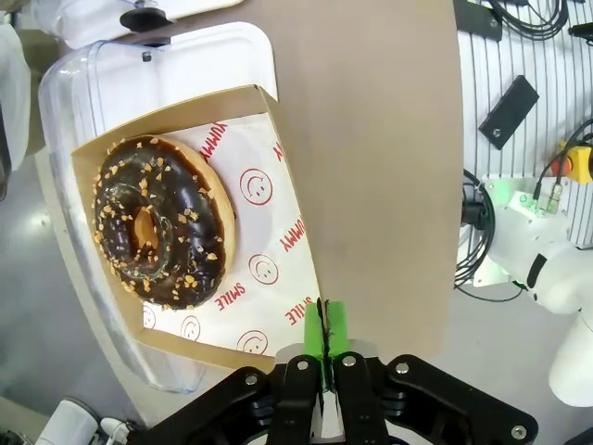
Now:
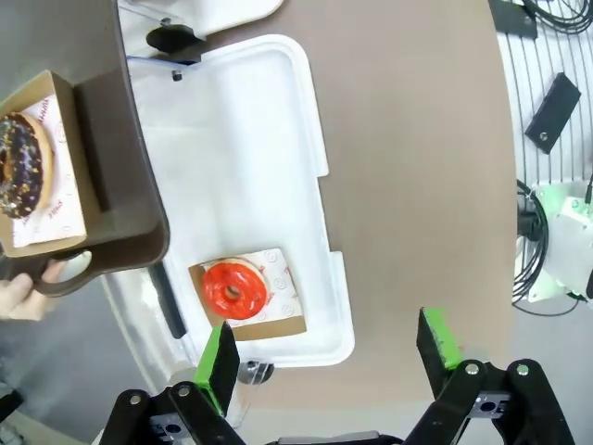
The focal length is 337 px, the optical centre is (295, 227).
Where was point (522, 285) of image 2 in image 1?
[466, 270]
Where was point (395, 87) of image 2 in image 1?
[352, 79]
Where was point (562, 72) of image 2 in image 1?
[523, 75]
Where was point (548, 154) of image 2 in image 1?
[499, 150]
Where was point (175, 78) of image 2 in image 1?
[145, 59]
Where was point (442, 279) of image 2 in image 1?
[387, 260]
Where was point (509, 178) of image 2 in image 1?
[455, 170]
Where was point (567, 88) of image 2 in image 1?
[526, 90]
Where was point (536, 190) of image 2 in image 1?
[485, 182]
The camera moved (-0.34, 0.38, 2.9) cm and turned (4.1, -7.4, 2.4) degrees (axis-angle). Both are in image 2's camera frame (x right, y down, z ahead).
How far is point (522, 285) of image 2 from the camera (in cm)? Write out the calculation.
Match in image 1: (466, 270)
Lens distortion: too large to triangulate
Depth by eye ~ 52.6 cm
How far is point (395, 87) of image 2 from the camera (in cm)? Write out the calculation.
Match in image 1: (352, 79)
Lens distortion: too large to triangulate
Depth by eye ~ 37.3 cm
